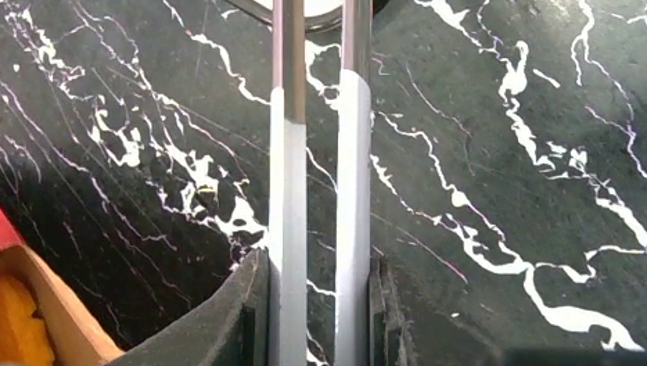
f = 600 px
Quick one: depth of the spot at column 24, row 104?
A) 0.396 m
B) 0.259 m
A
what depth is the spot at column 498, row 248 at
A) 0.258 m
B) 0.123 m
A
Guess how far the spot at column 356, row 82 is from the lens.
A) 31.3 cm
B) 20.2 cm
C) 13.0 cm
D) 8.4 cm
C
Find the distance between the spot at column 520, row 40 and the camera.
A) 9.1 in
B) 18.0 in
A
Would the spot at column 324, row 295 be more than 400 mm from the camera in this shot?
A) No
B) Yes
A
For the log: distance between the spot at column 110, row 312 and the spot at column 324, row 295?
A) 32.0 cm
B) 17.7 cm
B
